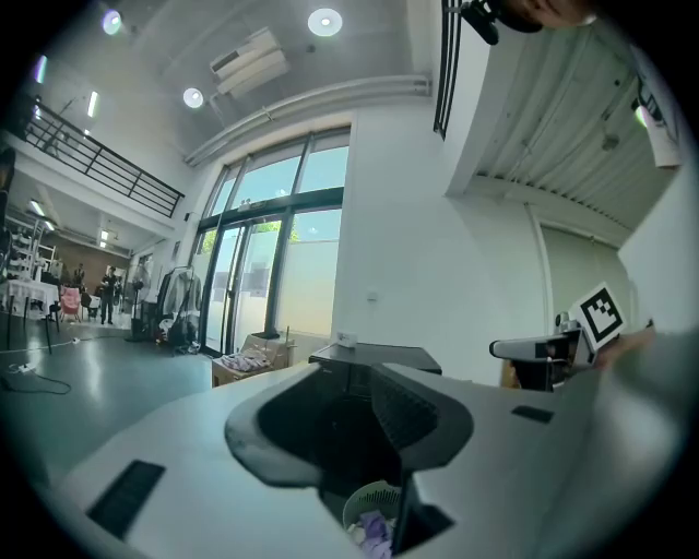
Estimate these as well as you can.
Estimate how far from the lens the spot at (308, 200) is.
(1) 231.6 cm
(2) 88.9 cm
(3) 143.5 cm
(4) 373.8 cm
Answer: 1
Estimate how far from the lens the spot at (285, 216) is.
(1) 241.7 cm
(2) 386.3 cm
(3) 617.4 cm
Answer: 1
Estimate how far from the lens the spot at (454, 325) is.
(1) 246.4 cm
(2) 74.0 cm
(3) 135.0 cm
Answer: 3
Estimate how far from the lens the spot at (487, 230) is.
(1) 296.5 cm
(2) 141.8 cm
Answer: 2
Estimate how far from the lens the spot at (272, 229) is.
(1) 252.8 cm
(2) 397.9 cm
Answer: 1
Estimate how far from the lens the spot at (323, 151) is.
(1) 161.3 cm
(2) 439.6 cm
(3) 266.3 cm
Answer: 3
